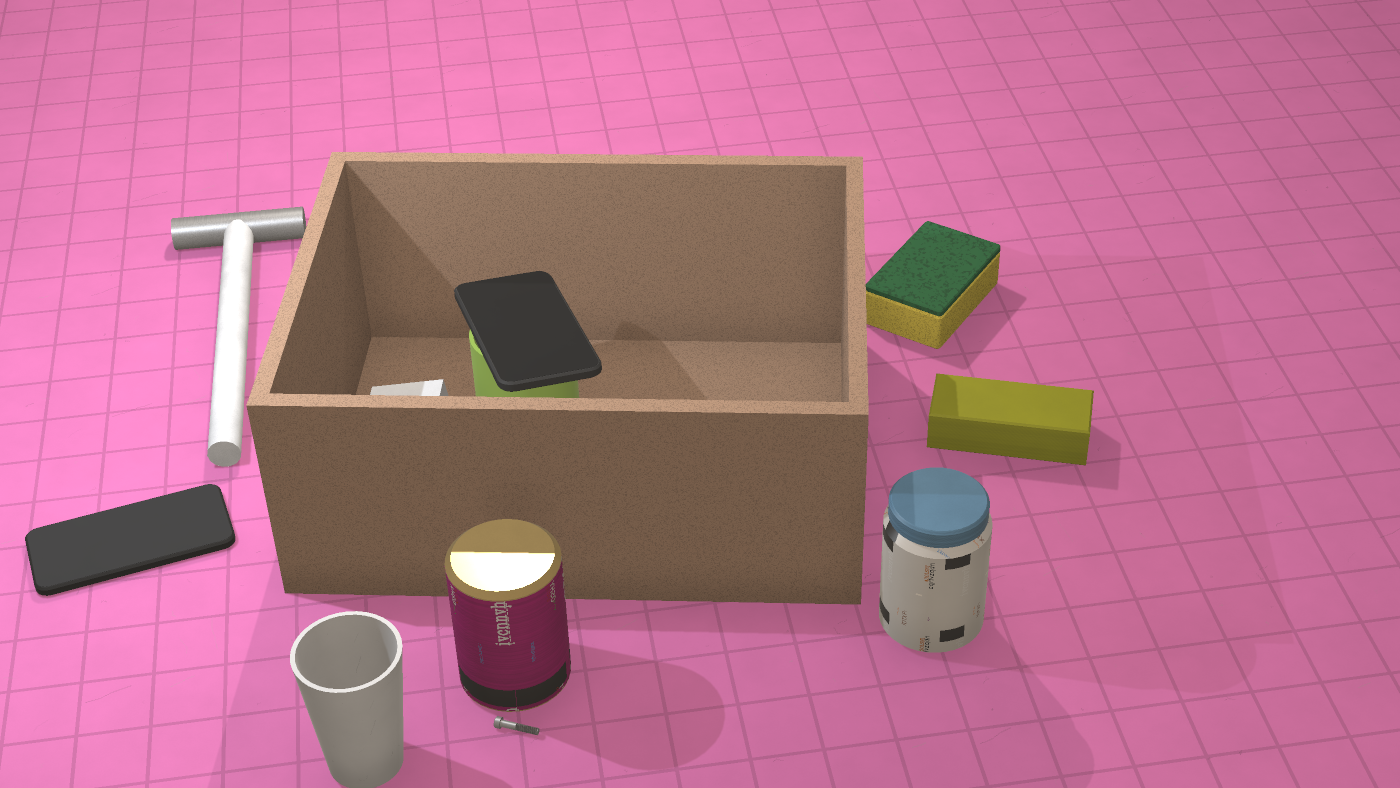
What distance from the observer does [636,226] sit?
1.593 metres

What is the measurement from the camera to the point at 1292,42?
200.8 cm

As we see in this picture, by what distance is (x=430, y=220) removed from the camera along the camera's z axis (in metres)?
1.599

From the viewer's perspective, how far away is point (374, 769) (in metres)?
1.306

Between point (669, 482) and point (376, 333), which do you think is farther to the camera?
point (376, 333)

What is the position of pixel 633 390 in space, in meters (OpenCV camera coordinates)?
(-0.051, -0.003, 1.615)

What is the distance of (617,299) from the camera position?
163.8cm

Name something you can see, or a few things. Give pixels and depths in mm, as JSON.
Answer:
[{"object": "sponge", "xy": [932, 284], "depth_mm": 1652}, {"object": "phone", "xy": [526, 331], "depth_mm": 1504}]

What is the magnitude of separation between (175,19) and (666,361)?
2.472ft

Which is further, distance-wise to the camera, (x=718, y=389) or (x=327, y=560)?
(x=718, y=389)

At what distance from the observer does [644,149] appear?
6.185 ft

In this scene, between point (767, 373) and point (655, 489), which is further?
point (767, 373)

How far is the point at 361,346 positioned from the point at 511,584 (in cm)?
39.9

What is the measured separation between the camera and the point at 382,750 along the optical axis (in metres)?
1.297

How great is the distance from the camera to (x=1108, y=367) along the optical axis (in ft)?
5.346

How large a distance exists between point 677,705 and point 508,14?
0.938 meters

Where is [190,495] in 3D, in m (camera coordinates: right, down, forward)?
(-0.371, 0.074, 1.523)

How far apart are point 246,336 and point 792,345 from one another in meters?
0.433
